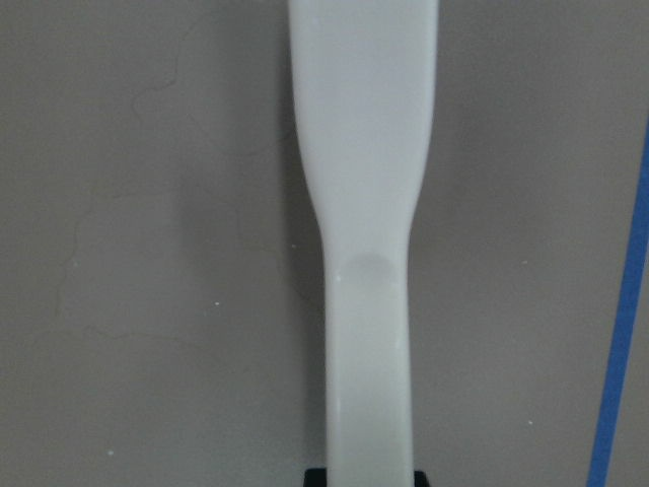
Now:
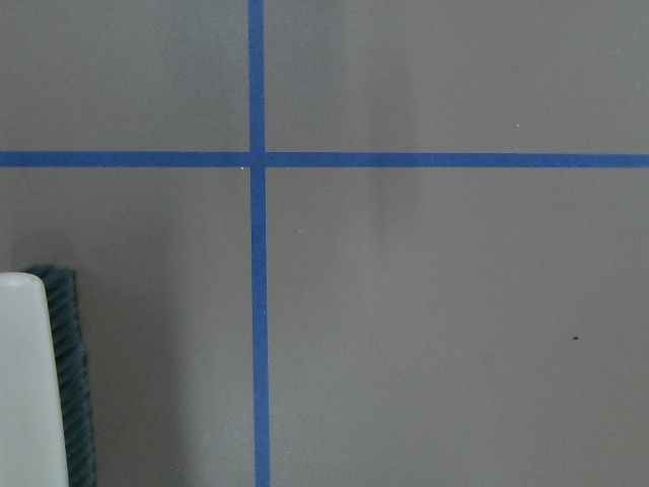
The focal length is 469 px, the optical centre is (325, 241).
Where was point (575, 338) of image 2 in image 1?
out of view
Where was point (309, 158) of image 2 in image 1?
out of view
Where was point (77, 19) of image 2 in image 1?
out of view
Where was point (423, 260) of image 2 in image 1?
out of view
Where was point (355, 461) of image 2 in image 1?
out of view
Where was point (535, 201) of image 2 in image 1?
out of view
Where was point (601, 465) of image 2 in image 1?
out of view
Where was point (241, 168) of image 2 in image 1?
out of view
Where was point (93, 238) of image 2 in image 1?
out of view
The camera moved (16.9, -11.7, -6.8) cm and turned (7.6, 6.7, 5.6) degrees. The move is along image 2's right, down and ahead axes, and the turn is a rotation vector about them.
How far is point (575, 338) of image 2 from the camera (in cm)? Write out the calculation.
Same point in image 1: out of view, so can't triangulate
Depth ≈ 34.6 cm
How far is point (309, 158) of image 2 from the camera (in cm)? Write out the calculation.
Same point in image 1: out of view, so can't triangulate
Depth ≈ 31.6 cm
